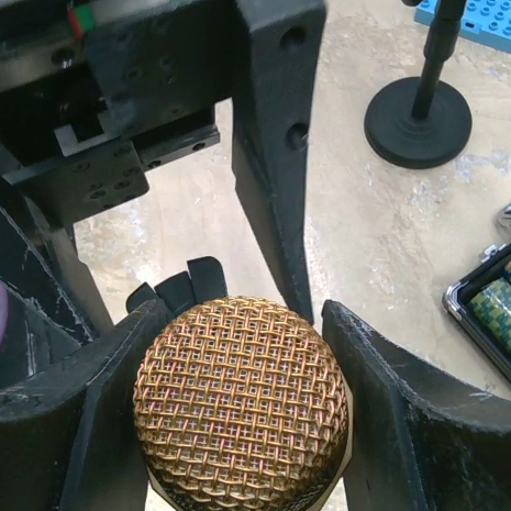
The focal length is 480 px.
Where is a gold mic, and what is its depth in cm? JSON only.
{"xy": [242, 395], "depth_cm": 9.3}
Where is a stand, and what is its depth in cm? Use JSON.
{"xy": [417, 123], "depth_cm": 50.1}
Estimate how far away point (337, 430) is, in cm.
9.2
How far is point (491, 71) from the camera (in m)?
0.525
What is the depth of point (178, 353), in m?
0.098
